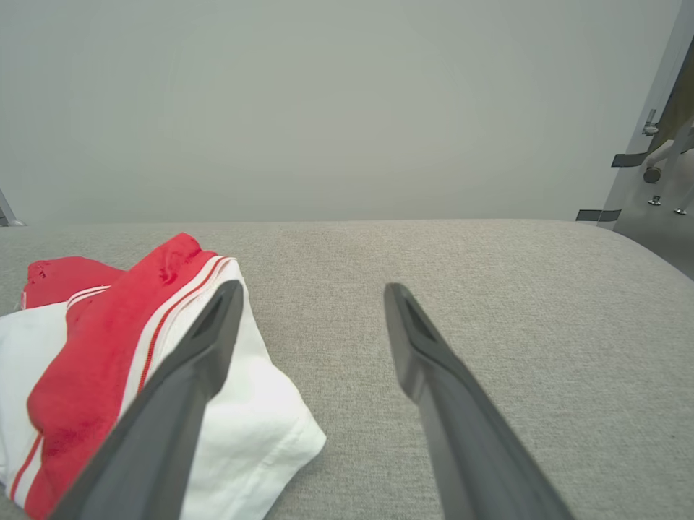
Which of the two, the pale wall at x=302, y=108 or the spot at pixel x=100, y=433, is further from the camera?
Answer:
the pale wall at x=302, y=108
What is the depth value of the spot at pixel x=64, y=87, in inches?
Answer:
21.3 inches
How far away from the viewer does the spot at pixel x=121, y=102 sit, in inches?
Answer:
21.8 inches
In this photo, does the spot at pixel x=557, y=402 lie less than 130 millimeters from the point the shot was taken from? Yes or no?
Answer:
no
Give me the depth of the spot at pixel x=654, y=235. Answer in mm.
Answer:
1359 millimeters
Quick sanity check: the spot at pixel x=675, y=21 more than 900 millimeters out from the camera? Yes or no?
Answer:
no
